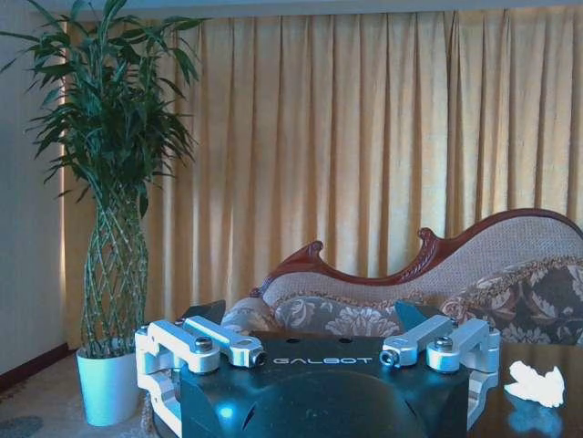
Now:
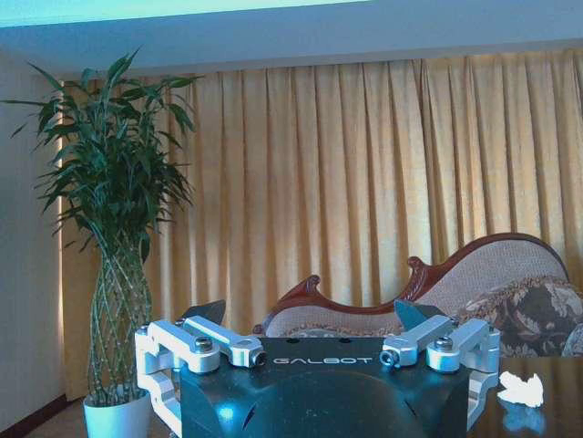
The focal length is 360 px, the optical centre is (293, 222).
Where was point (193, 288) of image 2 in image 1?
[195, 248]
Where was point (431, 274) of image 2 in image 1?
[442, 247]
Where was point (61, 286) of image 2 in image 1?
[63, 237]
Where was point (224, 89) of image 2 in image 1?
[235, 38]
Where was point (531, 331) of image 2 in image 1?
[546, 315]
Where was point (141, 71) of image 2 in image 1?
[148, 12]
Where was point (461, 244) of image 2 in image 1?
[478, 217]
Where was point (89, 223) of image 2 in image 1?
[84, 172]
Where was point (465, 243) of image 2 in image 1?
[482, 217]
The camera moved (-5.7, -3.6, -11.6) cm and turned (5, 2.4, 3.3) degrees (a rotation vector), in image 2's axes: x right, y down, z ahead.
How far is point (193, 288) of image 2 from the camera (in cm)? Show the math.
Same point in image 1: (195, 248)
Lens distortion: small
Corrected for the turn = (195, 248) rotated by (-5, -2.4, -3.3) degrees = (180, 287)
Parallax in x = 180 - 193 = -13 px
Pixels from centre = 180 - 293 = -113 px
Depth = (focal length · move right - pixels from centre · move ahead) / parallax = (360 · (-5.7) - (-113) · (-11.6)) / (-13) = (-2052 - 1310.8) / (-13) = -3362.8 / (-13) = 258.7 cm
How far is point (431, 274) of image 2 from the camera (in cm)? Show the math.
Same point in image 1: (442, 247)
Lens distortion: small
Corrected for the turn = (442, 247) rotated by (-5, -2.4, -3.3) degrees = (428, 270)
Parallax in y = 270 - 274 = -4 px, too small to triangulate
Depth ≈ 197.7 cm
